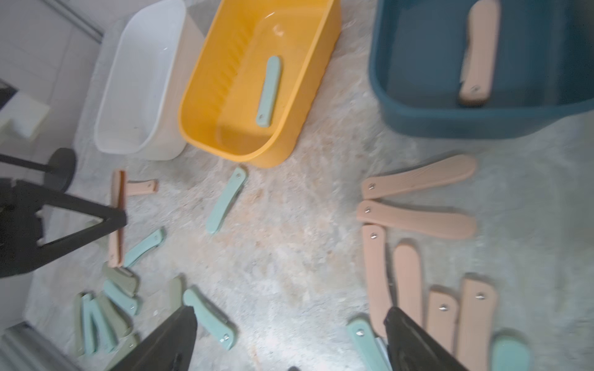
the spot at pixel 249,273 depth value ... 0.278 metres
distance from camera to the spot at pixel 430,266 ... 0.201 metres
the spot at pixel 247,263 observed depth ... 0.281 metres
